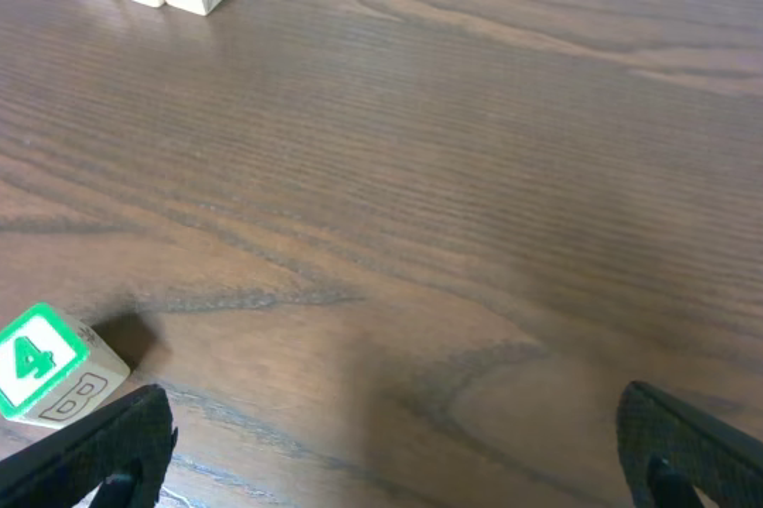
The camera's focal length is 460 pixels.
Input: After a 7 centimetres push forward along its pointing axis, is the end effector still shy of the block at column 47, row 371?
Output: no
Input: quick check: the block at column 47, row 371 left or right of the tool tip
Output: left
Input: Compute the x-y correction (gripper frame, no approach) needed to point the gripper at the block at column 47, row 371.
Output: left 11.1 centimetres; down 2.6 centimetres
